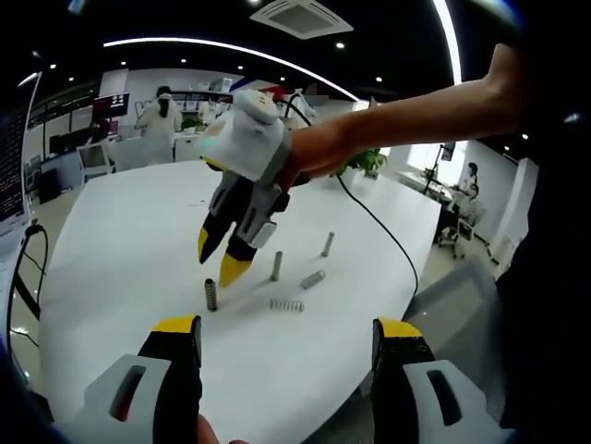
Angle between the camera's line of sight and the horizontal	27 degrees
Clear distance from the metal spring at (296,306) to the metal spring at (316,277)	3 cm
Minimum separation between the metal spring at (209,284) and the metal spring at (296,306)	8 cm
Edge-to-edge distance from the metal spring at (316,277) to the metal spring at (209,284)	15 cm
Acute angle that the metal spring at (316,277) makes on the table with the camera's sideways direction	45 degrees
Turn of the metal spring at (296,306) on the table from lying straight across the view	7 degrees
